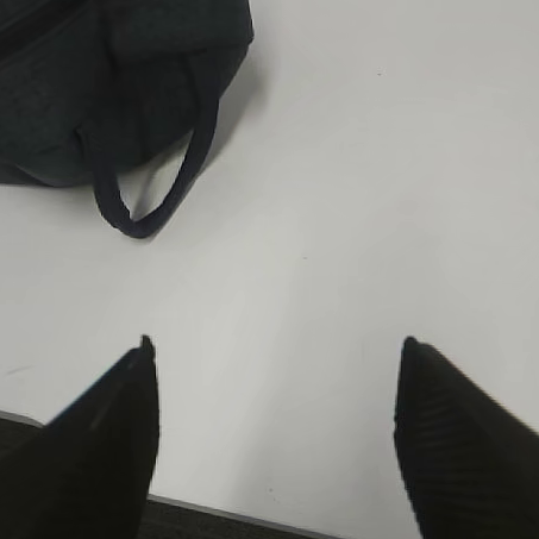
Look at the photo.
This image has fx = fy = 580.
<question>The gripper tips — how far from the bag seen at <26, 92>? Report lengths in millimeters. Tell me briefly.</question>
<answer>It's 266 millimeters.</answer>
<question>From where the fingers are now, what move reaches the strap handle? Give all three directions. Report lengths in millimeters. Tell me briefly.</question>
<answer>45 millimeters to the left, 33 millimeters up and 310 millimeters forward to get there.</answer>
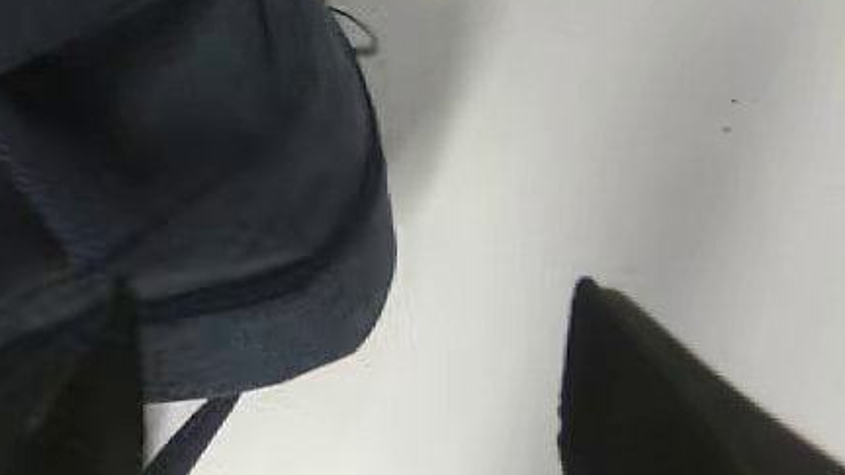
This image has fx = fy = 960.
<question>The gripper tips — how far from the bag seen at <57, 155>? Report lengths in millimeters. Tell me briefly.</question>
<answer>It's 111 millimeters.</answer>
